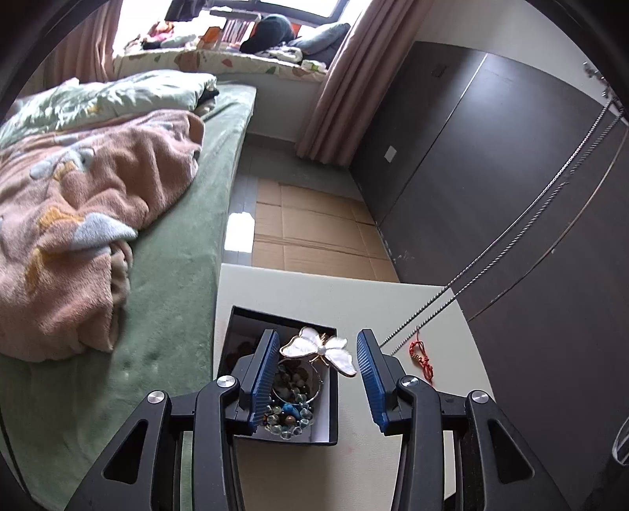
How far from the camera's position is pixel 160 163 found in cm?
30.3

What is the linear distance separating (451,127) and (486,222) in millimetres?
491

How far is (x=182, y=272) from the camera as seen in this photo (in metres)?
0.271

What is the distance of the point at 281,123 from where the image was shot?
1.416 m

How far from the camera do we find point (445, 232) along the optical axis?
0.867 metres

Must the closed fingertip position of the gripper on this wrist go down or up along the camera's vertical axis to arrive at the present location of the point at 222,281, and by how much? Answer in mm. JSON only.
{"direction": "up", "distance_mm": 25}

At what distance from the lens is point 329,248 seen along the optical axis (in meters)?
1.087

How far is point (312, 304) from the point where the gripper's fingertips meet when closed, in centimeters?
18.5

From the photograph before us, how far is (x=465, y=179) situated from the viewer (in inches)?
30.24

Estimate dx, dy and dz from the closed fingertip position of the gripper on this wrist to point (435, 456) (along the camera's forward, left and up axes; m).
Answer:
(-0.088, -0.030, -0.011)

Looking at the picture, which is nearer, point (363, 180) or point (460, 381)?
point (460, 381)

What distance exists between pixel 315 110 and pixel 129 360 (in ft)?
4.995

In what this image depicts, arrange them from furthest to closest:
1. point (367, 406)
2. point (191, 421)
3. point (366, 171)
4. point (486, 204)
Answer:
1. point (366, 171)
2. point (486, 204)
3. point (367, 406)
4. point (191, 421)

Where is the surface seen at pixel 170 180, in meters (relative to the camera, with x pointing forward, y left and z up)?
(0.322, 0.237, 0.151)

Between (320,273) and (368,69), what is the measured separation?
4.085ft

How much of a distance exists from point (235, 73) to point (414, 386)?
169.0 cm

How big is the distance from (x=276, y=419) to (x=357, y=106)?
165.6 cm

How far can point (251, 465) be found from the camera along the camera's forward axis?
168mm

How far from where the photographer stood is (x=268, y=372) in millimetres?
91

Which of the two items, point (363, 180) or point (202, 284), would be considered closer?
point (202, 284)

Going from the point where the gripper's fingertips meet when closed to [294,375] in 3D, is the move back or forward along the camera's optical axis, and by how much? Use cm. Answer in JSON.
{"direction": "forward", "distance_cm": 9.2}

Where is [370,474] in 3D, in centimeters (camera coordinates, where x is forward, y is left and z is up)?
(19.2, -5.9, -22.0)

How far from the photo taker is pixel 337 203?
4.437 feet

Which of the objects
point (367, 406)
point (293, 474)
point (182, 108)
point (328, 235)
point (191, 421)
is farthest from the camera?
point (328, 235)

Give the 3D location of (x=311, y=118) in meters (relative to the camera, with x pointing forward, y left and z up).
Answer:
(1.280, 0.028, 0.957)

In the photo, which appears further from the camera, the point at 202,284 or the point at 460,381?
the point at 460,381

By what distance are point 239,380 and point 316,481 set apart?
0.640 feet
